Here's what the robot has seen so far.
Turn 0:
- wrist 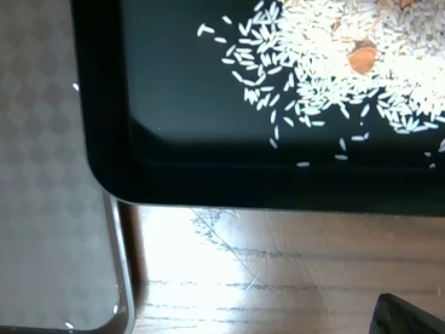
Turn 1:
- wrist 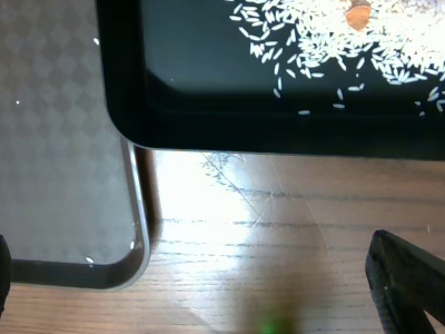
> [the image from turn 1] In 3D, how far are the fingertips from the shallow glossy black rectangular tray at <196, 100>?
141 mm.
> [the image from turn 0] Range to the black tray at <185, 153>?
223 mm.
